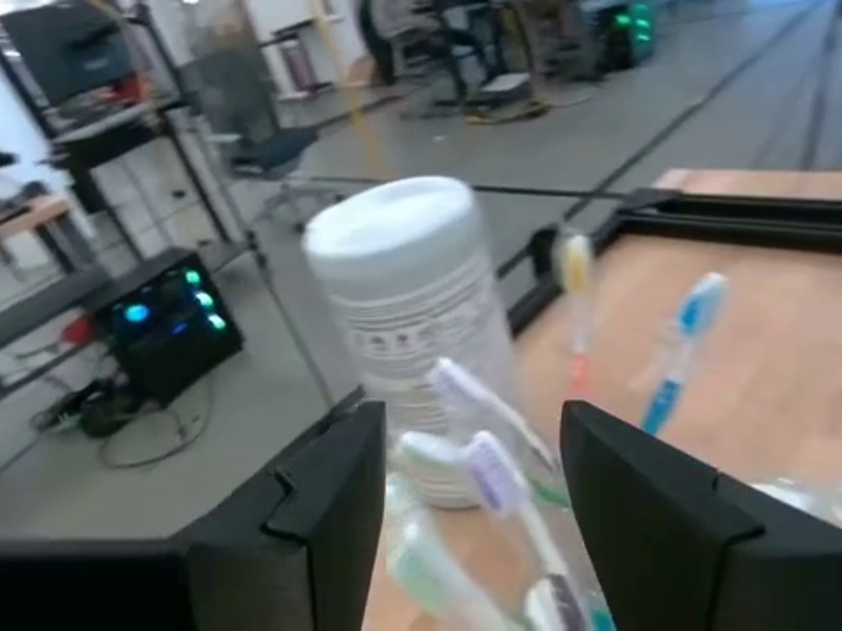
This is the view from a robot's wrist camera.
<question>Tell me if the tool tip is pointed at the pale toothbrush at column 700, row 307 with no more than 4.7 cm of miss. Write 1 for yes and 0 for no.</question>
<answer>0</answer>
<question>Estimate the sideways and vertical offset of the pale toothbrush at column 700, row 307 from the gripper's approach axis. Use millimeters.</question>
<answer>right: 112, then down: 23</answer>
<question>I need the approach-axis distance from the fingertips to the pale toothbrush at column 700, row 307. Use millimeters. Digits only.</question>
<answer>136</answer>
